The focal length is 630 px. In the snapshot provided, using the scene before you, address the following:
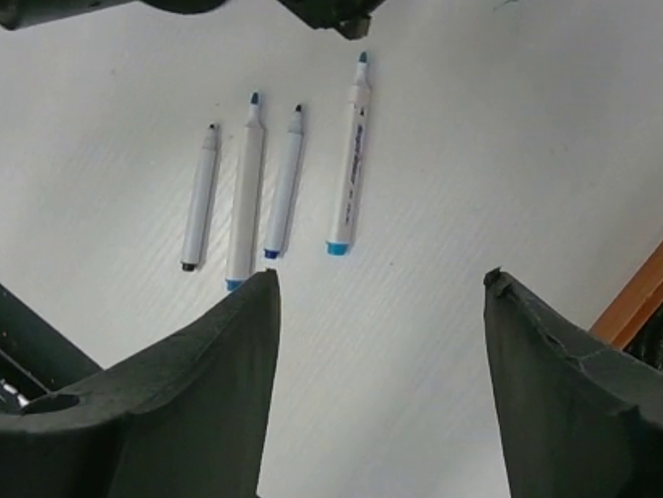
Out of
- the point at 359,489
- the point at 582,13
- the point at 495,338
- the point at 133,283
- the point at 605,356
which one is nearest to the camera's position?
the point at 605,356

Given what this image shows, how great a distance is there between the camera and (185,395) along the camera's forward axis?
0.08 m

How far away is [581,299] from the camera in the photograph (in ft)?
1.05

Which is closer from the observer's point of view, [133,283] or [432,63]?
[432,63]

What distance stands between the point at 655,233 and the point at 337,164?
0.562ft

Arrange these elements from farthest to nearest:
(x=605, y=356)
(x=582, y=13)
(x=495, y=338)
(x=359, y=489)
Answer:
(x=359, y=489) → (x=582, y=13) → (x=495, y=338) → (x=605, y=356)

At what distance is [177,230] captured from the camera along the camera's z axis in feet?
1.24

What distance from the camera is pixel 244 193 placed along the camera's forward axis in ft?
1.18

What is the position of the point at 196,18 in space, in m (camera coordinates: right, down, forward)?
(-0.078, -0.134, 0.365)

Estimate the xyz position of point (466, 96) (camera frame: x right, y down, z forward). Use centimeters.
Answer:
(7.2, -8.2, 32.8)

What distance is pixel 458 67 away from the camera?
0.33 m

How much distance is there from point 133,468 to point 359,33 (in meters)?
0.21

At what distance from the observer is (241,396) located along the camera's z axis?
11.0cm

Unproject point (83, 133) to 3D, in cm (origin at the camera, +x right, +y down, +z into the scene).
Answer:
(-14.9, -7.0, 39.0)

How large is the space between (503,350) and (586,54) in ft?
0.80

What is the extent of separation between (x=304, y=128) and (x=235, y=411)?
0.26 meters

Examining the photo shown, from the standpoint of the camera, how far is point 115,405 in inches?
3.05

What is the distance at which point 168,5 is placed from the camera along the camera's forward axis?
18.6cm

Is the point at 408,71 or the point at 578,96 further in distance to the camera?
the point at 408,71

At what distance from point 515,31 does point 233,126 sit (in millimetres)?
165

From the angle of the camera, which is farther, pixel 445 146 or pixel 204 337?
pixel 445 146

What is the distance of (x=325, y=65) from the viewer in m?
0.35

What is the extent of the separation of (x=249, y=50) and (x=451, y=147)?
12.8cm
